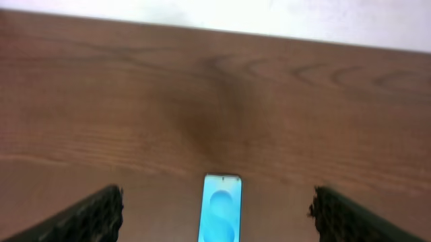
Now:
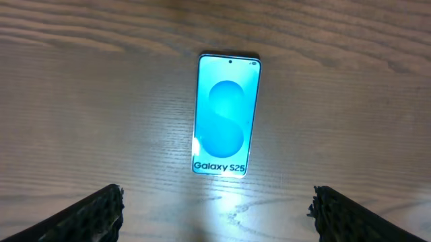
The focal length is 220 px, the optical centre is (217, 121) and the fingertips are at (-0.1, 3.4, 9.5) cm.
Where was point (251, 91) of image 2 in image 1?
[237, 198]
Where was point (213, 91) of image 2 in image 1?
[212, 198]
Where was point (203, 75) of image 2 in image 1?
[206, 187]
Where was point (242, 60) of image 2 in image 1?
[230, 177]
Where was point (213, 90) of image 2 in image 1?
[213, 198]
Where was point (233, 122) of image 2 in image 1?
[226, 221]
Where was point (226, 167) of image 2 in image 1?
out of view
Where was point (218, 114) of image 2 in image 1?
[215, 215]
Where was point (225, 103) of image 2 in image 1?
[220, 207]
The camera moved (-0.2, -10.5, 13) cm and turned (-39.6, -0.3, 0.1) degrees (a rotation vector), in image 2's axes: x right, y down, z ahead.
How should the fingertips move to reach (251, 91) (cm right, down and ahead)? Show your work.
In image 1: (237, 198)
Lens distortion: small
Without the rotation = (237, 198) rotated by (39.6, 0.3, -0.1) degrees = (238, 40)
Shift in y = 40 - 91 = -51 px
Pixels from centre = 40 - 121 = -81 px
Depth = (focal length * move down - pixels from centre * move ahead) / shift = (220 * (-10.5) - (-81) * 13) / (-51) = (-2310 - (-1053)) / (-51) = -1257 / (-51) = 24.6 cm
Right of the camera = (x - centre x) * depth / focal length = (251 - 217) * 24.6 / 220 = 3.8 cm
Down from the camera = (y - centre y) * depth / focal length = (91 - 121) * 24.6 / 220 = -3.4 cm
Offset = (right, down, depth) - fingertips = (3.8, -3.4, 24.6) - (-0.1, 3.4, 9.5) = (3.9, -6.8, 15.1) cm
Would the fingertips close on that exact spot? no
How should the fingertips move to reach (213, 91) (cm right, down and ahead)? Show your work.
In image 1: (212, 198)
Lens distortion: small
Without the rotation = (212, 198) rotated by (39.6, 0.3, -0.1) degrees = (213, 40)
Shift in y = 40 - 91 = -51 px
Pixels from centre = 40 - 121 = -81 px
Depth = (focal length * move down - pixels from centre * move ahead) / shift = (220 * (-10.5) - (-81) * 13) / (-51) = (-2310 - (-1053)) / (-51) = -1257 / (-51) = 24.6 cm
Right of the camera = (x - centre x) * depth / focal length = (213 - 217) * 24.6 / 220 = -0.4 cm
Down from the camera = (y - centre y) * depth / focal length = (91 - 121) * 24.6 / 220 = -3.4 cm
Offset = (right, down, depth) - fingertips = (-0.4, -3.4, 24.6) - (-0.1, 3.4, 9.5) = (-0.3, -6.8, 15.1) cm
Would the fingertips close on that exact spot? no
